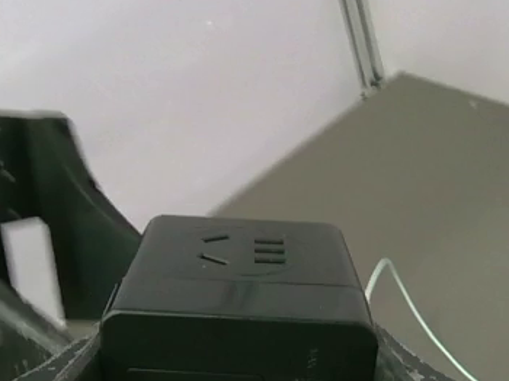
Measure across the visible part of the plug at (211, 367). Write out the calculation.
Physical span ≈ 5.7 cm
Endpoints: (103, 363), (371, 375)
Apparent span = √((371 − 103)² + (375 − 363)²) = 268 px
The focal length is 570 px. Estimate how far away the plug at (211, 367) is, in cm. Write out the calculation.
Distance from the camera = focal length × physical span ÷ apparent span = 570 × 5.7 ÷ 268 = 12.1 cm
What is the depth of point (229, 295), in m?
0.12
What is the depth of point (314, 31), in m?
0.84
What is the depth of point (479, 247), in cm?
60.5
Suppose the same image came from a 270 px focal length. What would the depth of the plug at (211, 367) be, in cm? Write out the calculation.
Distance from the camera = focal length × physical span ÷ apparent span = 270 × 5.7 ÷ 268 = 5.7 cm
